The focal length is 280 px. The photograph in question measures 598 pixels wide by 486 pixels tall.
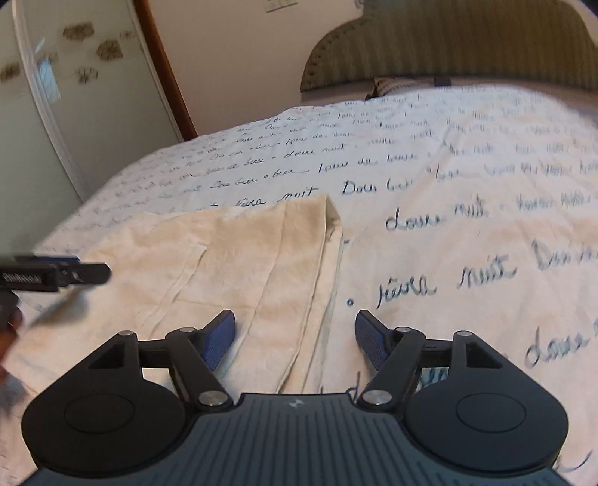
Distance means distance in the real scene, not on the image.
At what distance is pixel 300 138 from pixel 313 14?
3.661ft

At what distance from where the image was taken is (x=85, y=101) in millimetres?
849

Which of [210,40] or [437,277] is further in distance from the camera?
[210,40]

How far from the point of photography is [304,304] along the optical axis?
6.04 inches

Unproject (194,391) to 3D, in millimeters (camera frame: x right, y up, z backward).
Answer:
(-25, -34, -59)

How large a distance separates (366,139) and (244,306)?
12.29 inches

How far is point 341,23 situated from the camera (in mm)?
1001

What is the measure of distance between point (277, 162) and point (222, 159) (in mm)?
149

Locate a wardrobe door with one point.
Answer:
(56, 94)

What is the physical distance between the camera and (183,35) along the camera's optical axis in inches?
44.92

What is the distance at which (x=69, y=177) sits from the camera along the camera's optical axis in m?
0.814

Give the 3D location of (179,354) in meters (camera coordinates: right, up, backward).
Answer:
(-0.036, -0.032, -0.077)

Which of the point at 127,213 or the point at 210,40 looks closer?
the point at 127,213

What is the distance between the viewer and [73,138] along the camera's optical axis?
819mm

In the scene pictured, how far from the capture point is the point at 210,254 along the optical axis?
209 mm

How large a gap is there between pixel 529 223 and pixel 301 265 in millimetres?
182

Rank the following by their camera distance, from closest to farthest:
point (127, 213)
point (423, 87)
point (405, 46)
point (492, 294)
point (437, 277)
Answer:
point (492, 294) → point (437, 277) → point (127, 213) → point (423, 87) → point (405, 46)

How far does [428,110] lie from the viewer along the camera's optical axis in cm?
42.0
